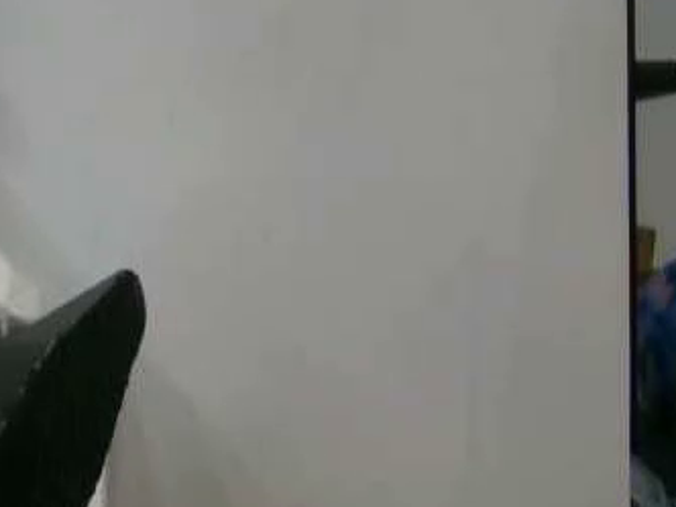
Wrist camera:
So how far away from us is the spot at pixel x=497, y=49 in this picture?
47.3 centimeters.
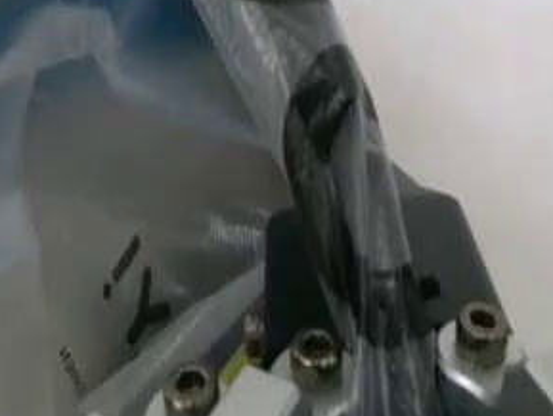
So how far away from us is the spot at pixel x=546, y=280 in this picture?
47.3 centimeters.
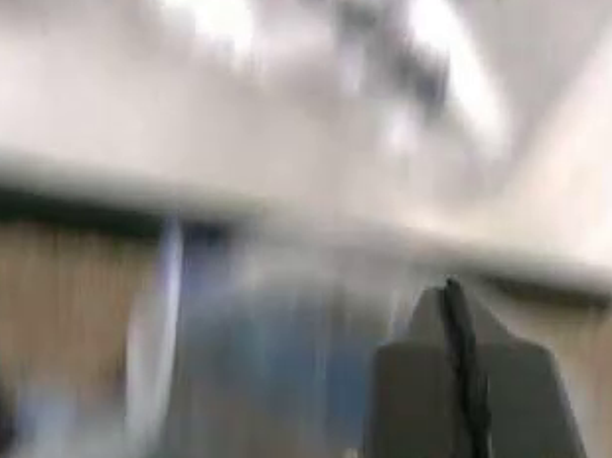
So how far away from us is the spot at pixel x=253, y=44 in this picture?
33.5 centimeters.
